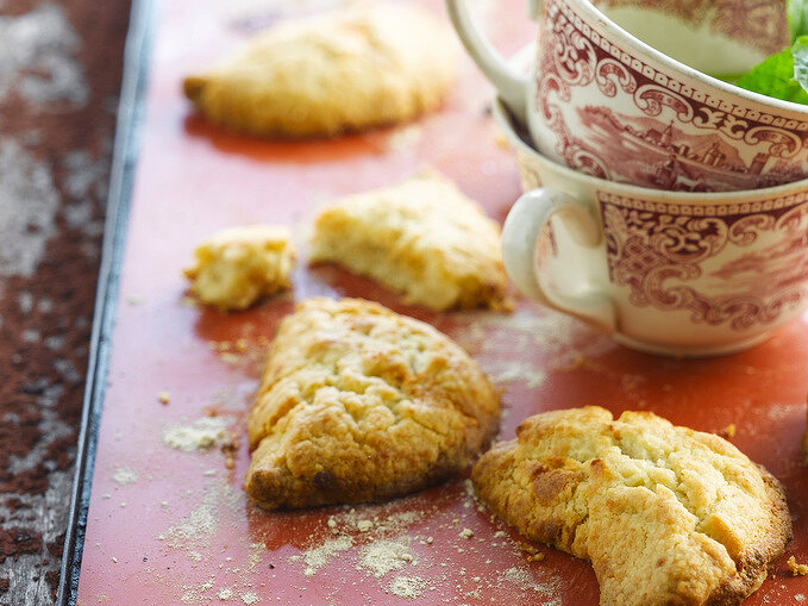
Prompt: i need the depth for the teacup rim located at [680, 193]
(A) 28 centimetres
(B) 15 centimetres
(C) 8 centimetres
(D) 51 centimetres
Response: D

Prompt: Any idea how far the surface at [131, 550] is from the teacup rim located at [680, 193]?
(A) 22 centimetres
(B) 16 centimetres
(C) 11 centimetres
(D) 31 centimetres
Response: B

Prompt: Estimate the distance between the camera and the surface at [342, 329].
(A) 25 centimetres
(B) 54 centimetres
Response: B

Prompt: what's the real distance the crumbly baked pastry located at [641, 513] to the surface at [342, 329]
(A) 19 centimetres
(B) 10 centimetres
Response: B

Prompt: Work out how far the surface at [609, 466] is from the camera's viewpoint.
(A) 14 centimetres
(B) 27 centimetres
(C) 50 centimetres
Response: C

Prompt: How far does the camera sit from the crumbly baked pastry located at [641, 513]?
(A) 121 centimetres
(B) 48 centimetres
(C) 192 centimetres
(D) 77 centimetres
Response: B

